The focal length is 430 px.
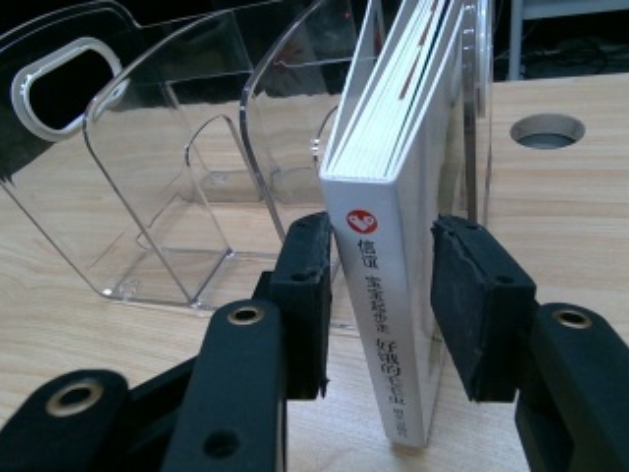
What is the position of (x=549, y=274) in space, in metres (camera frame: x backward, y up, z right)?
(-0.210, -0.020, 0.120)

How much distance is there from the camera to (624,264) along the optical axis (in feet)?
0.66

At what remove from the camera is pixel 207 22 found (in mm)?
262

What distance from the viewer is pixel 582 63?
63.51 inches

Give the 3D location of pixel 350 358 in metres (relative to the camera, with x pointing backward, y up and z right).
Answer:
(-0.207, -0.060, 0.018)

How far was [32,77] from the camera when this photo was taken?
0.24 m

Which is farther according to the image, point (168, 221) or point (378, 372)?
point (168, 221)

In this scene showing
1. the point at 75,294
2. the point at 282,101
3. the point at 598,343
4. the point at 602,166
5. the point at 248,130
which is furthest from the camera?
the point at 75,294

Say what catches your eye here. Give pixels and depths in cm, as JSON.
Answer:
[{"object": "book", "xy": [388, 394], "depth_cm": 14.2}, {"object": "rack", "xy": [130, 177], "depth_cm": 20.9}]

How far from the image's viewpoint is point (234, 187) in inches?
13.54

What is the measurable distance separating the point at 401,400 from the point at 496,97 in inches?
11.72

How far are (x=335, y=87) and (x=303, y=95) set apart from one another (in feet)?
0.14

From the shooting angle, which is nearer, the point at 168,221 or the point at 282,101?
the point at 282,101

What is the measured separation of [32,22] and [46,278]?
178 millimetres

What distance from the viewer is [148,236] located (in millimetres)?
220

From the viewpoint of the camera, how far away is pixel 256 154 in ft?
0.53

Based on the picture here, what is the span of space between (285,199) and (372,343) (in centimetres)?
8.3

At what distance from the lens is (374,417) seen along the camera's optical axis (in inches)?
7.16
